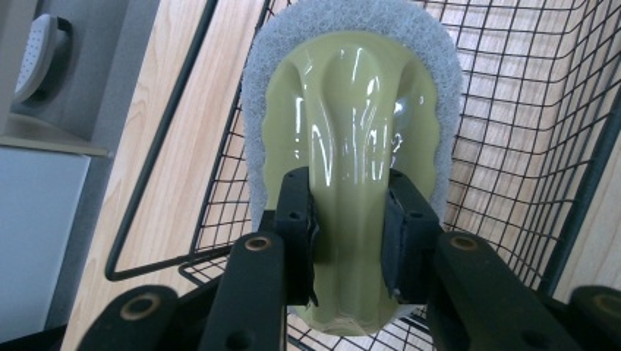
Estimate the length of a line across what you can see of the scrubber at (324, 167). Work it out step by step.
Actual size: about 8.1 cm
Endpoints: (248, 167), (450, 167)
Size in the image = 450 - 248 = 202 px
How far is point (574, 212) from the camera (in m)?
0.097
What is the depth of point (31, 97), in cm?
151.1
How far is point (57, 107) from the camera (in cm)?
141.2
